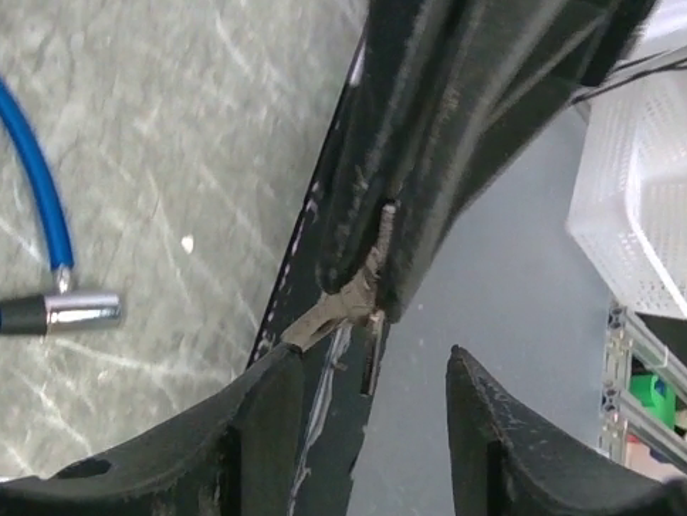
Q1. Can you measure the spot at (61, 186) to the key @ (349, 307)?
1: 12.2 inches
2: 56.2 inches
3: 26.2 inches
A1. 1

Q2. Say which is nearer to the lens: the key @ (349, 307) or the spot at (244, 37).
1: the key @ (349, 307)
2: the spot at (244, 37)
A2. 1

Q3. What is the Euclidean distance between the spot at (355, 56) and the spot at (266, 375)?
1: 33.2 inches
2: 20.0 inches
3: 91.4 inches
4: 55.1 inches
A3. 2

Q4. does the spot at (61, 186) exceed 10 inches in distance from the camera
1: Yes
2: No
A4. 1

